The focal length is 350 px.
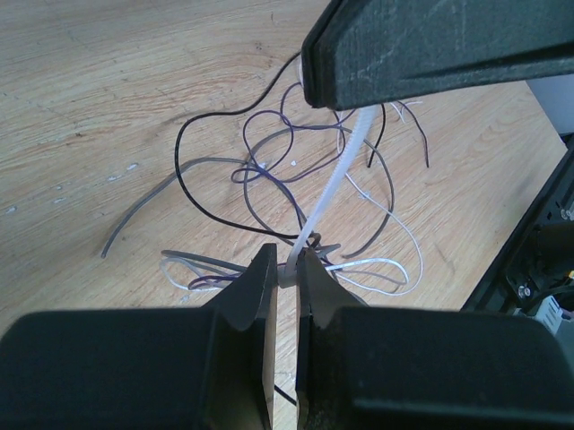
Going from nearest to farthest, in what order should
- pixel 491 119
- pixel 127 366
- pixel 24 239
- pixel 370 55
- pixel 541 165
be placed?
pixel 127 366
pixel 370 55
pixel 24 239
pixel 491 119
pixel 541 165

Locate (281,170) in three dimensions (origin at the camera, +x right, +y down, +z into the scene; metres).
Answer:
(-0.006, -0.042, 0.324)

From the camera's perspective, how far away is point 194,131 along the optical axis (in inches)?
11.55

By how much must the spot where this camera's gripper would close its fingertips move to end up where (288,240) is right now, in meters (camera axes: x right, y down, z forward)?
(0.007, 0.004, 0.159)

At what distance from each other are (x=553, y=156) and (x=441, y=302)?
1.261 feet

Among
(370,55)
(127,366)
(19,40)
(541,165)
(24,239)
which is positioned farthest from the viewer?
(541,165)

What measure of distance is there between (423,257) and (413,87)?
13.51 inches

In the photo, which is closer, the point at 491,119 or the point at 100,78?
the point at 100,78

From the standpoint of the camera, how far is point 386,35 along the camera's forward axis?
61 millimetres

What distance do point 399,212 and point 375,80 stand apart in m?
0.332

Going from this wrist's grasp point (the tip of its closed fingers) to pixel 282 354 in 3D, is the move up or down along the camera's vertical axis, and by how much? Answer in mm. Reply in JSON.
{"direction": "down", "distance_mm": 94}

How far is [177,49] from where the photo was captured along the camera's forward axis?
304mm

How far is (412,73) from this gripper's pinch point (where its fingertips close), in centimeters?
9.9

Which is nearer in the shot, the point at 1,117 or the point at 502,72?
the point at 502,72

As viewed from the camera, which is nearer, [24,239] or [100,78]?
[24,239]

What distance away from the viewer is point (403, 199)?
0.386 metres

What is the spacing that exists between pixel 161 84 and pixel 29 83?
0.091 meters

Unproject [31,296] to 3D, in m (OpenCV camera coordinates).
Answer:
(-0.160, 0.051, 0.217)

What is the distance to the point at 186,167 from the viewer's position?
28.3 cm

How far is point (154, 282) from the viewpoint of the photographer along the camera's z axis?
0.825 feet

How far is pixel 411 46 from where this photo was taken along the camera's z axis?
63 millimetres

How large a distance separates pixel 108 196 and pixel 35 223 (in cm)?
4.8

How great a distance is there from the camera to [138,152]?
10.56 inches

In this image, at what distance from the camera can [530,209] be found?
50.1 centimetres

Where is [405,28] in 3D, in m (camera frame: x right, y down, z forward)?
(0.021, -0.033, 0.062)

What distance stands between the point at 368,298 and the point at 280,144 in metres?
0.168

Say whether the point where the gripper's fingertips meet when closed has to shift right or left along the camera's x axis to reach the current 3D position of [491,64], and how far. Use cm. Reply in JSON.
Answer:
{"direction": "right", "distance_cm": 4.7}
